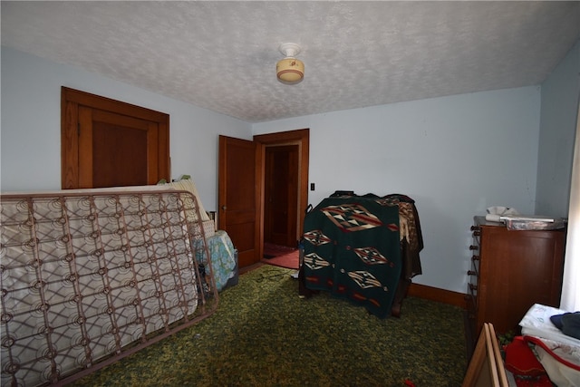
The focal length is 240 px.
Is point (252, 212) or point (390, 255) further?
point (252, 212)

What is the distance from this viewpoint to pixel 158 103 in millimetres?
2766

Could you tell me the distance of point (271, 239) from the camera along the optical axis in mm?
5332

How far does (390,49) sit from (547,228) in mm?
1597

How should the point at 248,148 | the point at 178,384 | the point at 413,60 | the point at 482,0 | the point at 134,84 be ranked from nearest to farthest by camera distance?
the point at 482,0 < the point at 178,384 < the point at 413,60 < the point at 134,84 < the point at 248,148

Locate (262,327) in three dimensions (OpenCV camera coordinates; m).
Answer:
(-0.25, 1.22, 2.17)

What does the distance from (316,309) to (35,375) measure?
2083 mm

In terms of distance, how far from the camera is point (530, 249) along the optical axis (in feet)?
5.16

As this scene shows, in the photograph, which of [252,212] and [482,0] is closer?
[482,0]

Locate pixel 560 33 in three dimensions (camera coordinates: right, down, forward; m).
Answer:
(1.70, -1.01, 1.50)

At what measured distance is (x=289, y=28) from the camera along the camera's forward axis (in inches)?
59.6

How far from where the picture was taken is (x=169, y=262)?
2139 millimetres

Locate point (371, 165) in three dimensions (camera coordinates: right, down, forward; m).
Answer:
(1.05, -0.36, 3.10)

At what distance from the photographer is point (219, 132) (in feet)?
11.6

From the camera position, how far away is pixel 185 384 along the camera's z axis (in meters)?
1.55

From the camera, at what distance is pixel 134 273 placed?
1.87 meters

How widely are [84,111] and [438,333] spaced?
12.4 feet

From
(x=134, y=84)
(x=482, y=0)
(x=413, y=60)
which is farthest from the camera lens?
(x=134, y=84)

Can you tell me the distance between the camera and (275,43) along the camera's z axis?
5.50 feet

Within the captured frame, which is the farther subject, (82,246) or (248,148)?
(248,148)

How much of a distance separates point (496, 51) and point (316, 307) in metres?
2.67

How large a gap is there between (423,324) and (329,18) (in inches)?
104

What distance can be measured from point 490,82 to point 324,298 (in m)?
2.75
